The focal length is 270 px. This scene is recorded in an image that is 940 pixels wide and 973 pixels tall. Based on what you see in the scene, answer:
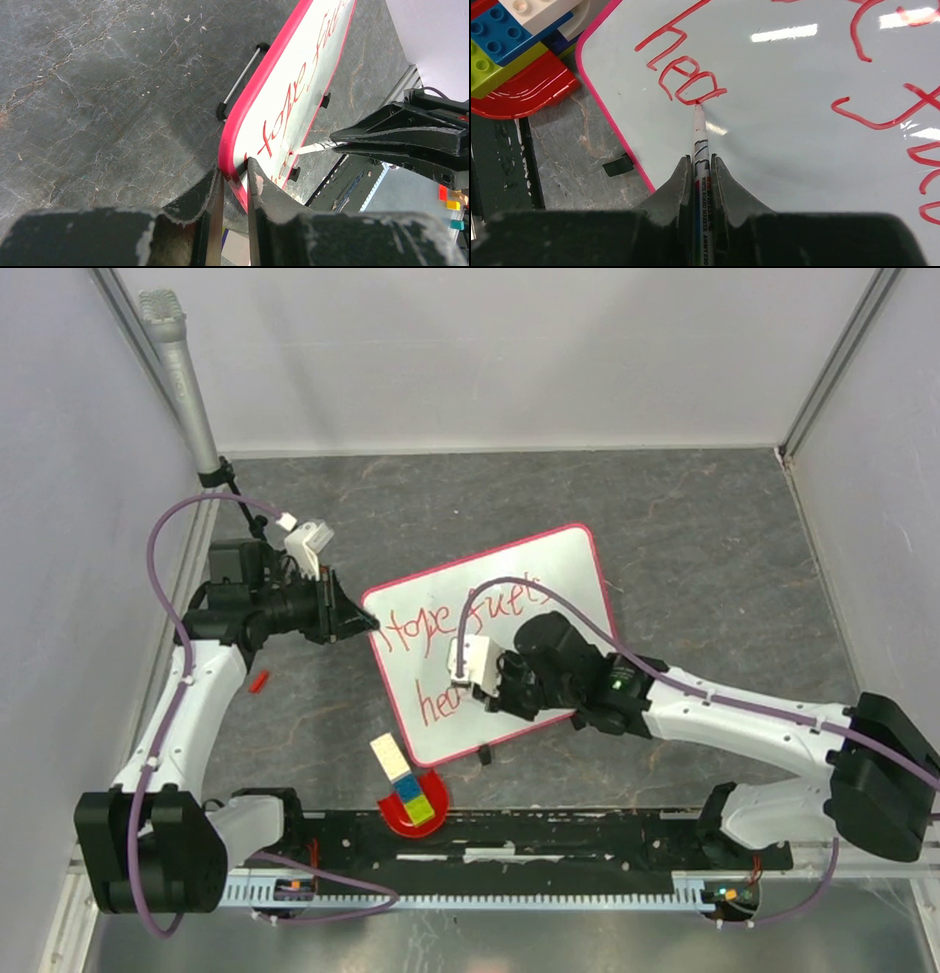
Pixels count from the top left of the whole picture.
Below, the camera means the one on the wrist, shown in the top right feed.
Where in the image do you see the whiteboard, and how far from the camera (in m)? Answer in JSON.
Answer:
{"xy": [816, 69], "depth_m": 0.149}

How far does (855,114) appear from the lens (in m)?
0.148

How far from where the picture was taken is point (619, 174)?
253 millimetres

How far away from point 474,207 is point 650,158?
0.533 feet

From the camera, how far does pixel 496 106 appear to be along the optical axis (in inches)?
8.30

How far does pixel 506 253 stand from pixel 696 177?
0.339ft

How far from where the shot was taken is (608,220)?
0.034 meters

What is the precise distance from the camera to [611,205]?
25.1cm

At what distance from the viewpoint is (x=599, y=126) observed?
0.249 meters

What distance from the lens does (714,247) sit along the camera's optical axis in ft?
0.332

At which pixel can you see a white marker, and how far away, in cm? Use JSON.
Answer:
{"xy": [699, 137], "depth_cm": 15.8}

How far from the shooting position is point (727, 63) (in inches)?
6.63

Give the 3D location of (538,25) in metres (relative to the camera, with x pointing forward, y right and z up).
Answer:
(0.180, -0.114, 0.073)

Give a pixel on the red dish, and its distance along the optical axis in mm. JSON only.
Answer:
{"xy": [514, 95], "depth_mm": 214}

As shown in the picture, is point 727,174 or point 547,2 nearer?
point 727,174

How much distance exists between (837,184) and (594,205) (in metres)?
0.206

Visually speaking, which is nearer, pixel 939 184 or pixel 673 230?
pixel 673 230

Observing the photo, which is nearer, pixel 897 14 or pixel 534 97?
pixel 897 14

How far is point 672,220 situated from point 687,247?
0.039 metres

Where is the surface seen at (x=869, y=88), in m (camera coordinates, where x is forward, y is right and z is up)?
(0.141, 0.088, 0.024)
